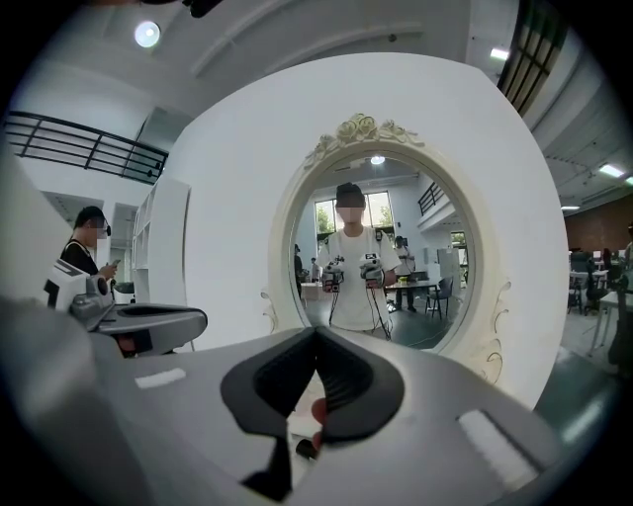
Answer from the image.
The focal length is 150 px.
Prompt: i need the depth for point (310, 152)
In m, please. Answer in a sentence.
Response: Looking through the camera, point (310, 152) is about 0.359 metres away.

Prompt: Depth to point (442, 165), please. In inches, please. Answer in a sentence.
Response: Point (442, 165) lies at roughly 9.5 inches from the camera.

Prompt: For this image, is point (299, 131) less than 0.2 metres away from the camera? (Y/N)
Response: N.

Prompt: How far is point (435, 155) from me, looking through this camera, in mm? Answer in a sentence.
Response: Along the camera's viewing axis, point (435, 155) is 247 millimetres out.

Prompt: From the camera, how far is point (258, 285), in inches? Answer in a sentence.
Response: Seen from the camera, point (258, 285) lies at a depth of 16.3 inches.

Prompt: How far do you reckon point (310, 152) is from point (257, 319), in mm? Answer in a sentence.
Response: In the real scene, point (310, 152) and point (257, 319) are separated by 507 millimetres, point to point.

